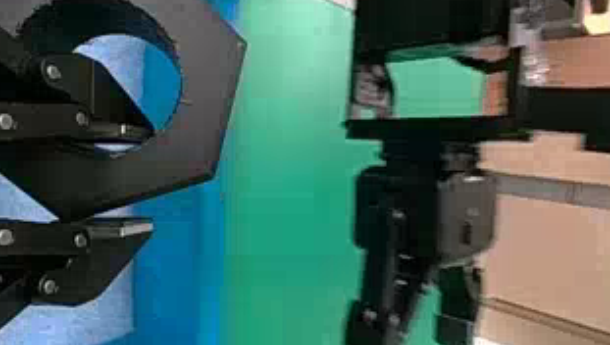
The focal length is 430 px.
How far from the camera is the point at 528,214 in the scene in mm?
2137

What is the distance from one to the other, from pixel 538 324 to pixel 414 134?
7.291 ft

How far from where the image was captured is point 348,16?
568mm

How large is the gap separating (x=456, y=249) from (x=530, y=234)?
2.19m

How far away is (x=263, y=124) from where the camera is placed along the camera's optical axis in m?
0.48

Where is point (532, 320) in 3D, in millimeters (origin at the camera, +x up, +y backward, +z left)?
(-739, -2035, -1134)

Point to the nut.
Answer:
(204,89)

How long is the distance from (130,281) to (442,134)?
0.968 feet

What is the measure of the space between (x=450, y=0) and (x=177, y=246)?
0.26 m

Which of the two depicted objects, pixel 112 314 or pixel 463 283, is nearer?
pixel 463 283

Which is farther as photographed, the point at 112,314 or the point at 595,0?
the point at 595,0

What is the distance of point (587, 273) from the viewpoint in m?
1.93

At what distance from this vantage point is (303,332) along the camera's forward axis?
1.882ft

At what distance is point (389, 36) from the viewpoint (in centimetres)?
25.1

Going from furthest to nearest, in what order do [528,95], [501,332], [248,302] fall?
[501,332]
[248,302]
[528,95]

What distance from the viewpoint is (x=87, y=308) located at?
0.35 metres

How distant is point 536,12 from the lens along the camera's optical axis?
0.22m

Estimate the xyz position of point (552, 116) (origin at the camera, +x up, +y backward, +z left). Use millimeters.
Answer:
(27, -202, -121)
